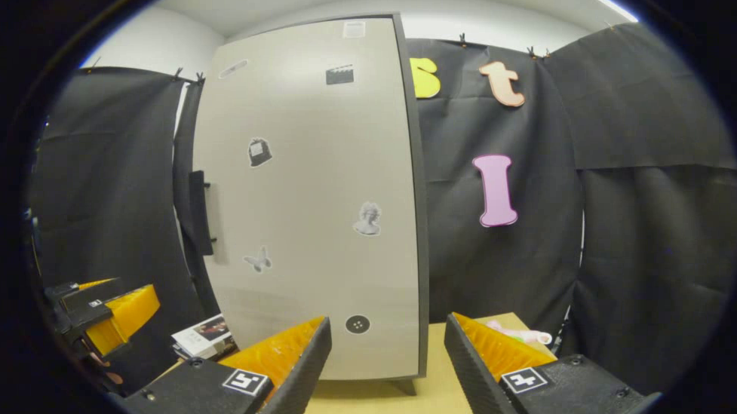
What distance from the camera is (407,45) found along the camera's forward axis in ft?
3.178

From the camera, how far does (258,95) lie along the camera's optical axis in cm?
29.3

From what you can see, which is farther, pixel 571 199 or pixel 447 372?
pixel 571 199

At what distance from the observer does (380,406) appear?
336 mm

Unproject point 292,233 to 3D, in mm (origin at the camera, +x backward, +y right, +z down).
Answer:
(-298, -98, 37)

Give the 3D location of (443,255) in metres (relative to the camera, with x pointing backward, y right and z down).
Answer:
(-0.832, 0.270, 0.196)

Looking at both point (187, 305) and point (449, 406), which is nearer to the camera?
point (449, 406)

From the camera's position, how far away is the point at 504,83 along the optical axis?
0.863 meters

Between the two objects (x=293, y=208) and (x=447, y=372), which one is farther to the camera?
(x=447, y=372)

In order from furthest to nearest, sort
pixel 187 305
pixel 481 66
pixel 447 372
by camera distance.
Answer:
pixel 481 66
pixel 187 305
pixel 447 372

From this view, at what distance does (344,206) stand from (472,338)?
22.9 centimetres

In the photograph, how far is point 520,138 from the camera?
820 mm

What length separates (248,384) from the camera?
58 millimetres

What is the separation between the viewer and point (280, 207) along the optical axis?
0.296 metres

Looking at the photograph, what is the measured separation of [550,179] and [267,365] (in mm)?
1057

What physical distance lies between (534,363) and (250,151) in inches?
14.35

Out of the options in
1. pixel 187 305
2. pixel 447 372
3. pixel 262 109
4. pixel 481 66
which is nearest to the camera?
pixel 262 109

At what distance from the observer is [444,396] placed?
340mm

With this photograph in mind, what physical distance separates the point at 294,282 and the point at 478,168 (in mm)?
808

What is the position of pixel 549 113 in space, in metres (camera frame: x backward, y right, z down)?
(-0.793, 0.800, -0.509)

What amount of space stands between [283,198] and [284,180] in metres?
0.026

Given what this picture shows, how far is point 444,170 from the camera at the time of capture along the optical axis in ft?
2.881

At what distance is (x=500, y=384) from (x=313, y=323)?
114 mm
